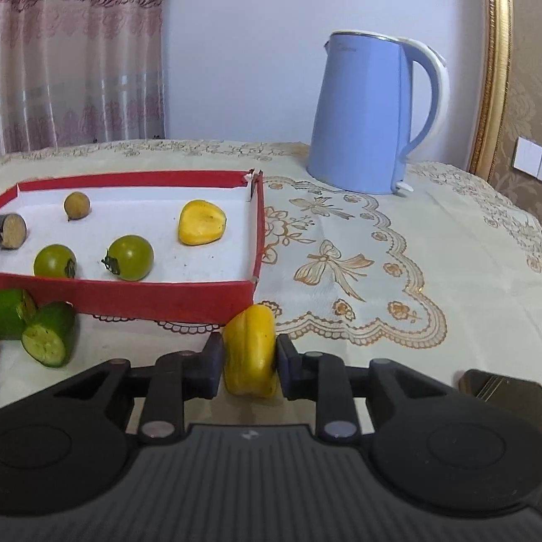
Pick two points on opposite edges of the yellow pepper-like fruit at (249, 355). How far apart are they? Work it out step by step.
Real span ≈ 3.9 cm
Endpoints: (248, 307), (251, 395)
Span in the image = √((251 − 248)² + (395 − 307)²) = 88 px
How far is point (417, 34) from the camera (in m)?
0.633
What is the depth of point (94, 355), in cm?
16.1
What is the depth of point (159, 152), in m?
0.509
